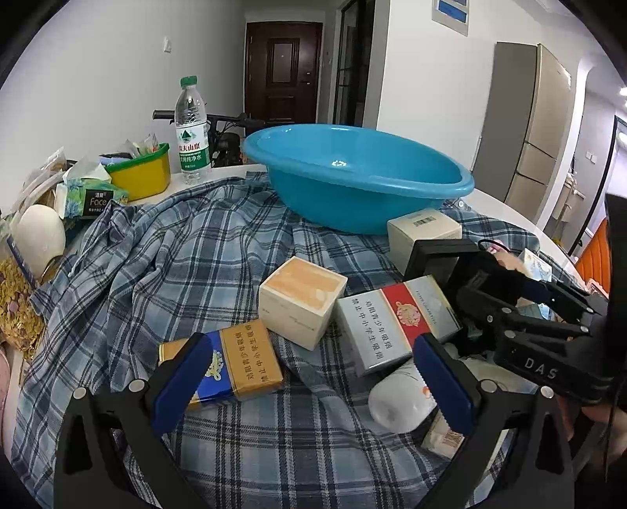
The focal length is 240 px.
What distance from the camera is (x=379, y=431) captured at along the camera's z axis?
131mm

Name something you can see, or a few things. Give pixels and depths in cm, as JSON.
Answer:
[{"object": "blue-and-gold pack", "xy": [239, 360], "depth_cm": 14.8}]

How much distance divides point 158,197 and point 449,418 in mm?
509

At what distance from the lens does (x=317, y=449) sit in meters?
0.123

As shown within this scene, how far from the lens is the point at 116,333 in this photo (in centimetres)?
14.5

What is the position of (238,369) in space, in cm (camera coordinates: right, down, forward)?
(-5.0, 7.0, 14.3)

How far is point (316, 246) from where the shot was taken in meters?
0.275

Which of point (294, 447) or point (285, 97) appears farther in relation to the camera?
point (285, 97)

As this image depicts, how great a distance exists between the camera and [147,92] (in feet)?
2.210

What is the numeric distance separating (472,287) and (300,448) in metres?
0.169

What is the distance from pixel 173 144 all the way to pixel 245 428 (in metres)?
1.445

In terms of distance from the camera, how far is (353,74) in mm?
1925

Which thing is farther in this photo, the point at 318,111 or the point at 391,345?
the point at 318,111

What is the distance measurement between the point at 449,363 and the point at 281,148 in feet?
1.331

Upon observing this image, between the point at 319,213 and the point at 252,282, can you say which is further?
the point at 319,213

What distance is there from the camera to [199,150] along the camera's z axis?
38.0 centimetres

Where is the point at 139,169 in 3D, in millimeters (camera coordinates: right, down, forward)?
(-321, -175, 333)

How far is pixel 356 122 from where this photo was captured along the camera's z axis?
2.122m
